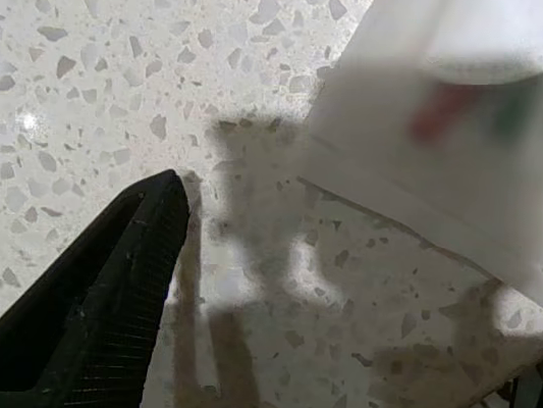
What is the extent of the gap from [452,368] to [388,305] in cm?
1.9

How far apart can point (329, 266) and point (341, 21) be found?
50 mm

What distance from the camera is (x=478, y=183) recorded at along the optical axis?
132 millimetres

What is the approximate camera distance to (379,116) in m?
0.135

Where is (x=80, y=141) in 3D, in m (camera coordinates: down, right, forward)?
(-0.013, -0.039, 0.147)

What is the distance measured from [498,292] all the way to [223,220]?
6.0cm

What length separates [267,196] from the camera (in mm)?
141

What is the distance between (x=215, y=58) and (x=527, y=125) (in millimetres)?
65

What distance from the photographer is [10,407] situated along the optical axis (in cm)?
8.2

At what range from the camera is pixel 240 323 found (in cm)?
14.4

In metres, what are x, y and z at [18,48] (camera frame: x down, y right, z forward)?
(-0.032, -0.051, 0.148)

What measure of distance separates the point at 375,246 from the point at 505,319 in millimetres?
32

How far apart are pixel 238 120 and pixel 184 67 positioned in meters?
0.015

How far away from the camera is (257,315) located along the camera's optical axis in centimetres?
14.3

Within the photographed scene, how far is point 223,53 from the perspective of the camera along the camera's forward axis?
140 millimetres

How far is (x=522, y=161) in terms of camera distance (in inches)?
5.12

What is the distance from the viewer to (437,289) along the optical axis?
13.6 cm

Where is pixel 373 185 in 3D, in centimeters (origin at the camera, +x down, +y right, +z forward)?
(-0.4, 2.1, 13.6)
